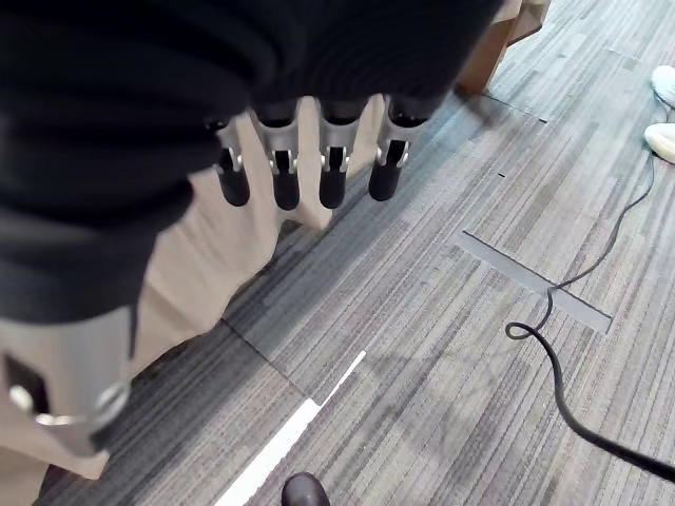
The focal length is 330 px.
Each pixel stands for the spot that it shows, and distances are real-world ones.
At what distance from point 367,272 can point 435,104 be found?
21.54 inches

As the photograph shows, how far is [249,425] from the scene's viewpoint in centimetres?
51.1

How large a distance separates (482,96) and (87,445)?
41.79 inches

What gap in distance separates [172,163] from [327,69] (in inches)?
1.47

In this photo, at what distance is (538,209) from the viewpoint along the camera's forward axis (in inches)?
27.85

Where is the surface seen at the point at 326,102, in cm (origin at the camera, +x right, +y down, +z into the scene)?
(-0.1, -6.7, 13.2)

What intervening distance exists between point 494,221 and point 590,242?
183mm

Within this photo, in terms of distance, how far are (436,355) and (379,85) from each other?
1.760 ft

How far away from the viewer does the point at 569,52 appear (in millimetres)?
960

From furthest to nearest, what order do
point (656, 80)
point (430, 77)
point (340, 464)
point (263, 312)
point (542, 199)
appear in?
point (656, 80) → point (542, 199) → point (263, 312) → point (340, 464) → point (430, 77)

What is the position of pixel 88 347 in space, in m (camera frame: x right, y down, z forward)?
(-0.063, 0.020, 0.086)

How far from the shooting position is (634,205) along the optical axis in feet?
2.312

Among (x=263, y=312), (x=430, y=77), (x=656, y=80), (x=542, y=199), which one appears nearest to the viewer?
(x=430, y=77)

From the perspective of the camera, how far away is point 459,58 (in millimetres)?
74

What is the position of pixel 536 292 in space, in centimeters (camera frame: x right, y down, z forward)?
(37.7, 3.8, 60.7)

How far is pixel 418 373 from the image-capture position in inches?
21.18

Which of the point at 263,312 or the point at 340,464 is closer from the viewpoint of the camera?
the point at 340,464

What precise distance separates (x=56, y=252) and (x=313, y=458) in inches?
20.04

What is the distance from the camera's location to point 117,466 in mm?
496

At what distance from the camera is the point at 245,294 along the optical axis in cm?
62.0

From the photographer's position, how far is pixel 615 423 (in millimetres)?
496

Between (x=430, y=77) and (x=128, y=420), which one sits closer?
(x=430, y=77)

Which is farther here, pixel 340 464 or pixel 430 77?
pixel 340 464
